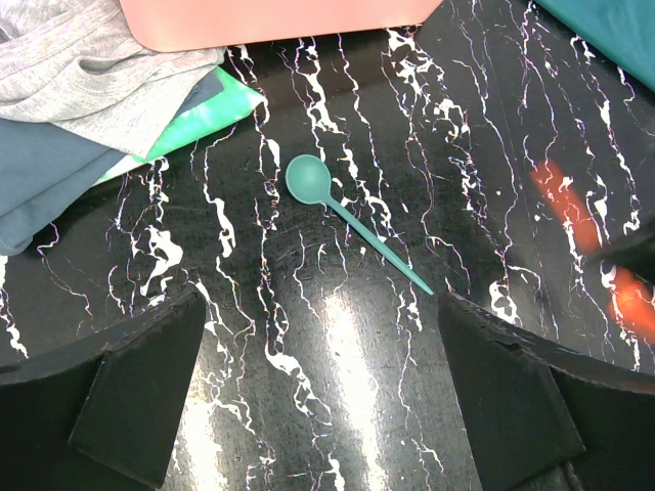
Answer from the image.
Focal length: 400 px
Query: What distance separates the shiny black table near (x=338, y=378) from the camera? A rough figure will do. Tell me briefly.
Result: 35 centimeters from the camera.
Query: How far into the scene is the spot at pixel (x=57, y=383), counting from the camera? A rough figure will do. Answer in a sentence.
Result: It's 7 centimeters away.
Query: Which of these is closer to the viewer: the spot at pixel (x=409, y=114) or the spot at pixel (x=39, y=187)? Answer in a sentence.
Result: I'd say the spot at pixel (x=39, y=187).
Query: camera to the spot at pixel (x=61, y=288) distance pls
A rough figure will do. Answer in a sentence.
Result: That's 32 centimeters.
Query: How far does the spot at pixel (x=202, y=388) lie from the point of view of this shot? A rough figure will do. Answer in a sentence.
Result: The depth is 33 centimeters.
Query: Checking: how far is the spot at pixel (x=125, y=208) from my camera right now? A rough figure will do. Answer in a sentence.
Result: That's 34 centimeters.
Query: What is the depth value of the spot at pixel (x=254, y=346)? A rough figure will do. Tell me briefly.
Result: Roughly 34 centimeters from the viewpoint.
